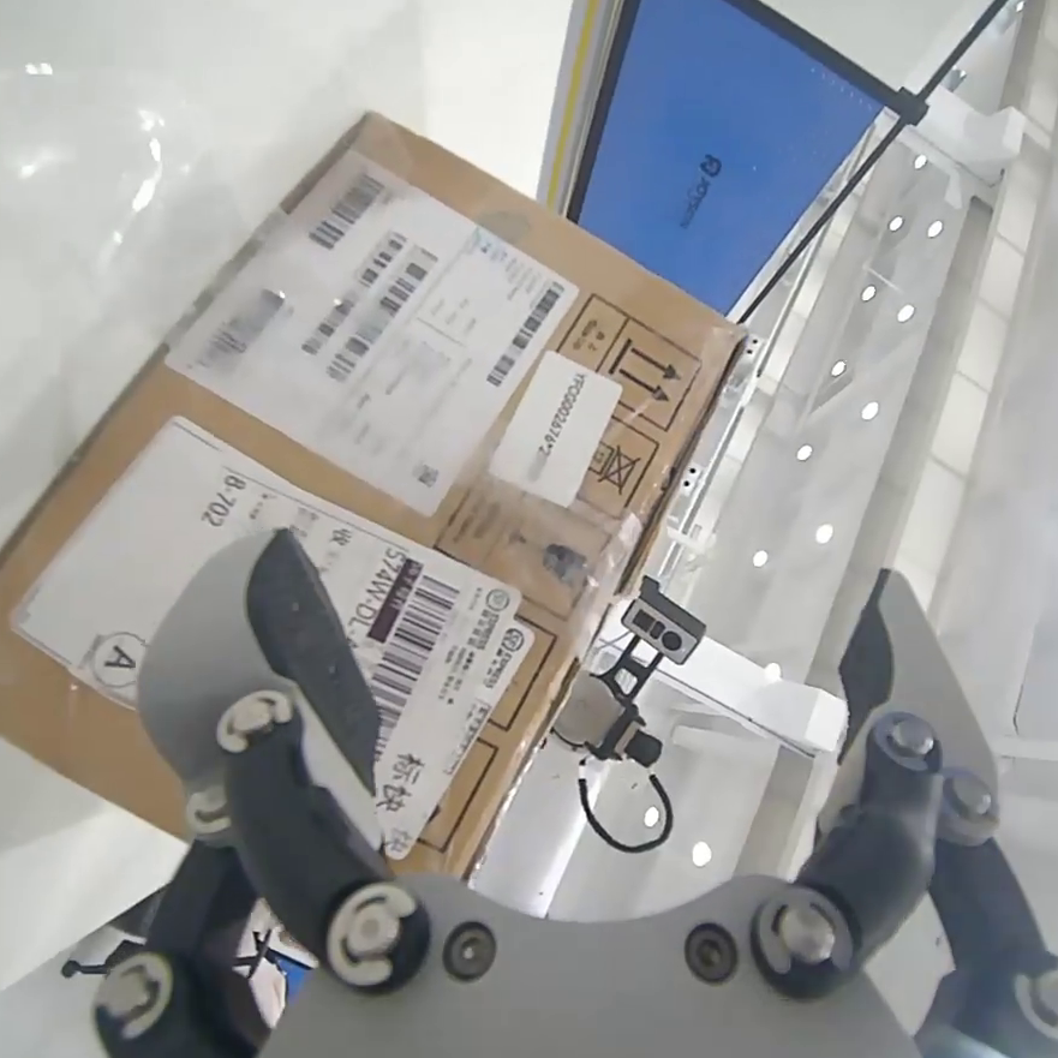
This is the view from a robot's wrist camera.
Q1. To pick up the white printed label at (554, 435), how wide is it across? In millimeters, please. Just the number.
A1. 30

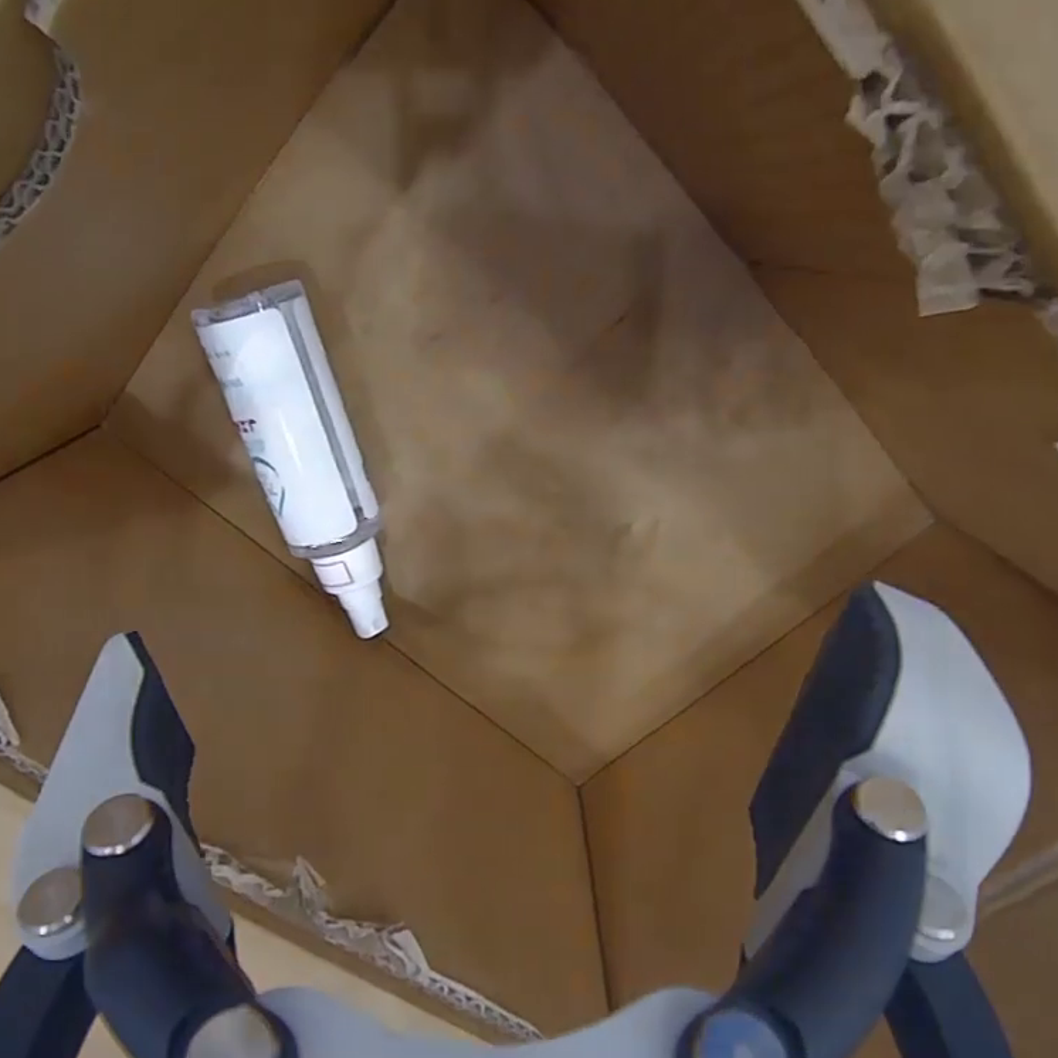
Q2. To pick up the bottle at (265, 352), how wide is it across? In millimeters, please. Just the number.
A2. 38

